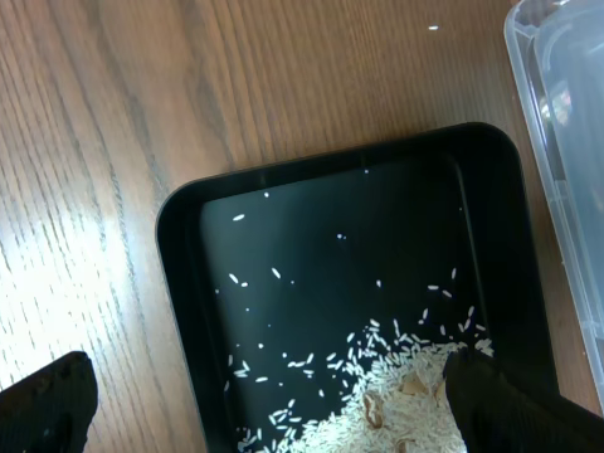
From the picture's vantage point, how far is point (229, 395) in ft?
0.78

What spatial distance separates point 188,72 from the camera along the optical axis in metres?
0.23

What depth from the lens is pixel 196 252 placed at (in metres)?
0.23

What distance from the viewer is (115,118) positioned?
22.3 cm

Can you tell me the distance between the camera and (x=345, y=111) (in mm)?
245

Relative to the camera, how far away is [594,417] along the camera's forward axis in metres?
0.06

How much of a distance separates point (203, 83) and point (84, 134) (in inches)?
2.86

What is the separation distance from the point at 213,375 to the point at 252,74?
175 millimetres

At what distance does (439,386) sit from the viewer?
25.8cm

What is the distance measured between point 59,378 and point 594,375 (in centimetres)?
32.2

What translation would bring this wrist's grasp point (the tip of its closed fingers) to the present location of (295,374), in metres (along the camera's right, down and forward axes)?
(0.004, 0.054, 0.149)

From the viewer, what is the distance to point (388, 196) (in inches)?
9.77

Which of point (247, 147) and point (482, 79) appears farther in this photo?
point (482, 79)

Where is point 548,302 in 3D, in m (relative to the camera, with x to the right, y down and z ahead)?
(0.157, 0.049, 0.274)

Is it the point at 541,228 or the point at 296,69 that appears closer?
the point at 296,69

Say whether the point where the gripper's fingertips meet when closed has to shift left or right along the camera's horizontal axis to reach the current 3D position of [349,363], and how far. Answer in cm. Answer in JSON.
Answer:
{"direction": "right", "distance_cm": 3.7}

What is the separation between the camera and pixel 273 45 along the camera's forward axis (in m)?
0.24

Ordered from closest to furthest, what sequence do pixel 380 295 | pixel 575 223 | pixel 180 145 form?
pixel 180 145 < pixel 380 295 < pixel 575 223

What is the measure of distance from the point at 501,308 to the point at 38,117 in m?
0.29

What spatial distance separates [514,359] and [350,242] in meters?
0.12

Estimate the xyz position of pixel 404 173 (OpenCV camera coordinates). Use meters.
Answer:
(0.060, -0.032, 0.249)

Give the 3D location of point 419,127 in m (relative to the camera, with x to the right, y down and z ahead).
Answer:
(0.070, -0.060, 0.254)

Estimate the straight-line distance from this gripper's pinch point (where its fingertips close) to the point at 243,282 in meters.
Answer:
0.14

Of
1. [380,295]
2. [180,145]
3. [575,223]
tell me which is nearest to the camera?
[180,145]

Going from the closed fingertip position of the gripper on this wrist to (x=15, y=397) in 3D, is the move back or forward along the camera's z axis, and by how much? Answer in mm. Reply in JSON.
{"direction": "back", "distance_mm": 28}

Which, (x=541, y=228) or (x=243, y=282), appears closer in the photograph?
(x=243, y=282)

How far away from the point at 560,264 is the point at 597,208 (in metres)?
0.04
